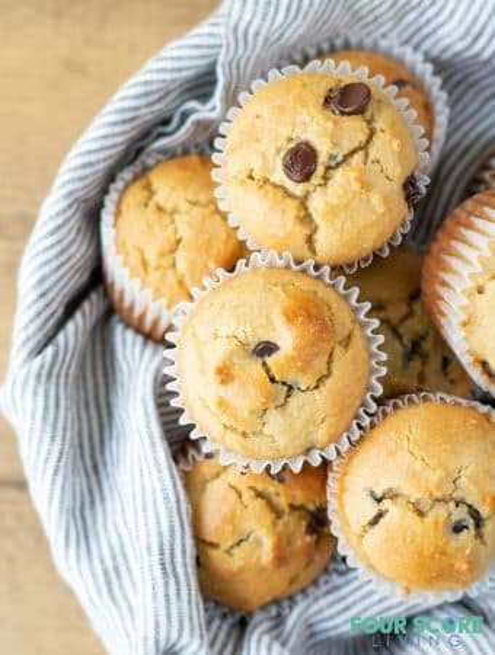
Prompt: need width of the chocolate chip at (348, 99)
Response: 1.0 cm

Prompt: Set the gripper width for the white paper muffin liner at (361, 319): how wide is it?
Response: 7.1 cm

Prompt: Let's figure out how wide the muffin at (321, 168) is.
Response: 6.5 cm

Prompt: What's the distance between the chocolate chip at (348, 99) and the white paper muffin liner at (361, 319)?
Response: 7.2 cm

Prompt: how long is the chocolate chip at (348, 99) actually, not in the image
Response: 1.5 cm

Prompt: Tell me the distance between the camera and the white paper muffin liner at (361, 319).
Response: 46.9 cm

